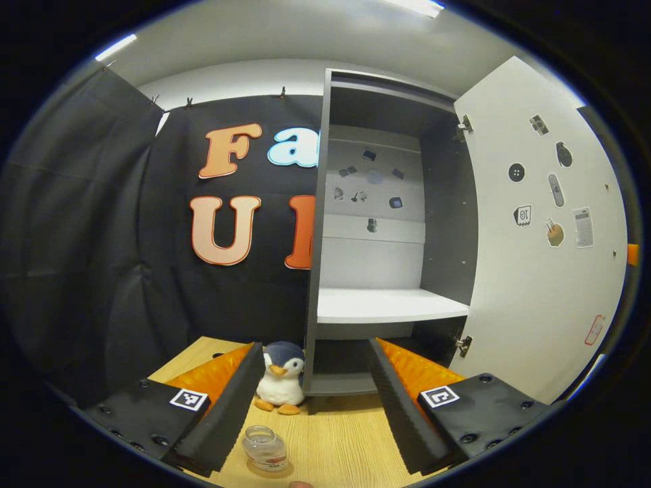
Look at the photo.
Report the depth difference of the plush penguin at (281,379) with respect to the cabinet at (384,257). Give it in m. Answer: Depth difference is -0.25 m.
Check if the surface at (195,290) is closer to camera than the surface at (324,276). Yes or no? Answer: No
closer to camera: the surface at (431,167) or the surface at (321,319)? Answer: It's the surface at (321,319).
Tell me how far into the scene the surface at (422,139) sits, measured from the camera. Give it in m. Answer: The depth is 0.65 m.
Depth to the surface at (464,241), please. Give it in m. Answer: About 0.46 m.
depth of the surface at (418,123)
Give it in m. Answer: 0.56 m from the camera.
